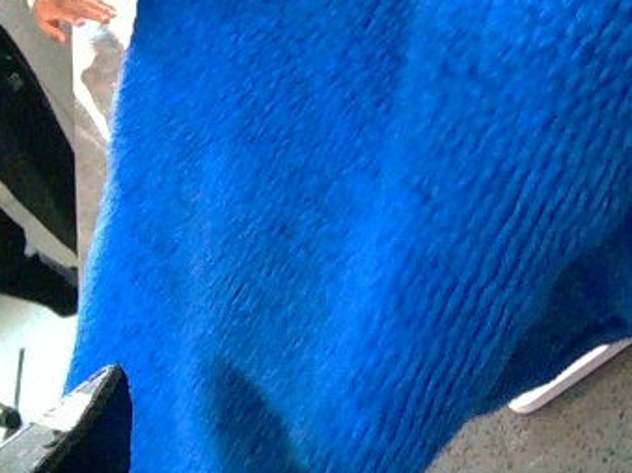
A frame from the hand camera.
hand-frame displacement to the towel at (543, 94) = 0.01 meters right / 0.05 meters up / 0.01 meters back
